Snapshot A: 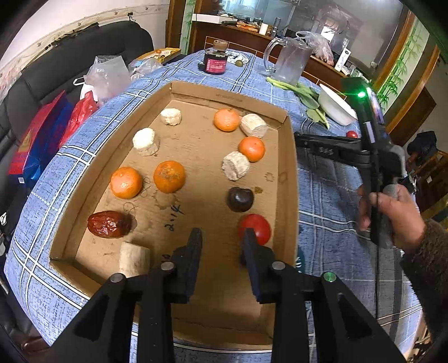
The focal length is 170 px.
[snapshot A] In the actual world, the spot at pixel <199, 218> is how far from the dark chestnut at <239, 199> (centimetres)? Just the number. 4.4
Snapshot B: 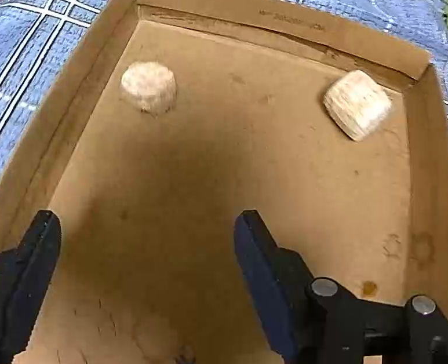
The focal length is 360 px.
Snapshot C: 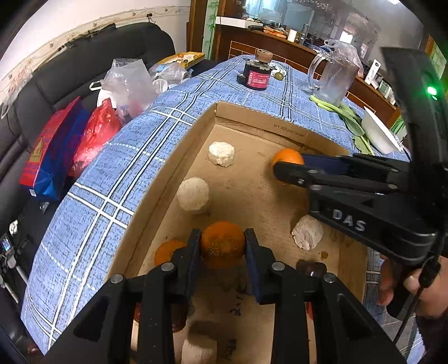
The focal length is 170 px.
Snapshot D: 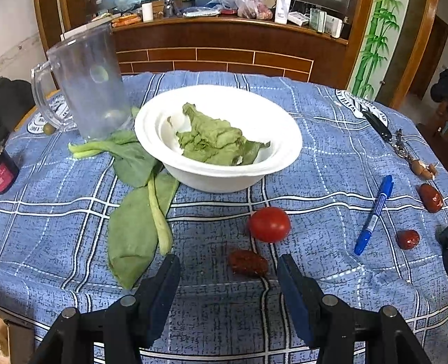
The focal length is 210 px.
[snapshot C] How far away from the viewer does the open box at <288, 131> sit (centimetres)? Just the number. 20.5
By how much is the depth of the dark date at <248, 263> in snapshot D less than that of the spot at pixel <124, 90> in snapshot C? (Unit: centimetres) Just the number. 30.5
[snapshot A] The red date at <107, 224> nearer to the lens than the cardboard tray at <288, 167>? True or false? True
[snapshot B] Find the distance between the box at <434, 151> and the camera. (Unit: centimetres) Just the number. 18.4
